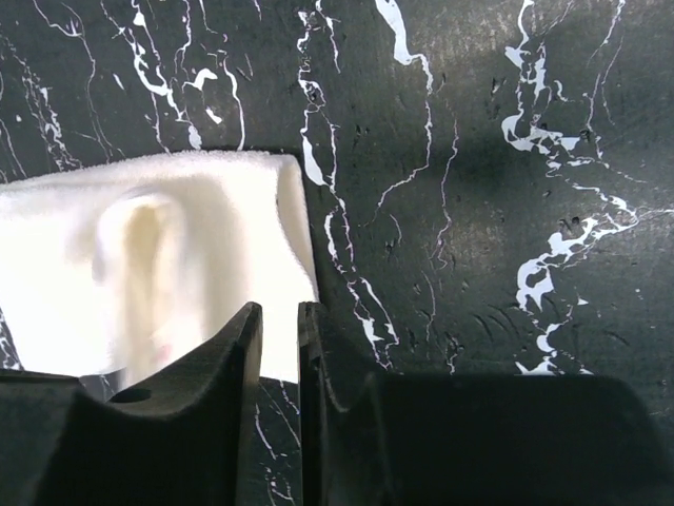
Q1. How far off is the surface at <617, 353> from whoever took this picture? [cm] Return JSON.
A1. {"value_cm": 22.5}

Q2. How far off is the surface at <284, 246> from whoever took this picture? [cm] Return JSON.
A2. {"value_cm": 25.3}

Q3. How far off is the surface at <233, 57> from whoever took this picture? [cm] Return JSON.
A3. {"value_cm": 23.6}

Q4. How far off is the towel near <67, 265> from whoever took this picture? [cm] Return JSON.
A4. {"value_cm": 31.4}

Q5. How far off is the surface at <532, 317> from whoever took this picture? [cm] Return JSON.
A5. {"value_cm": 23.3}

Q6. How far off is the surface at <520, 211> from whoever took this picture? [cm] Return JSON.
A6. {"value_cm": 21.6}

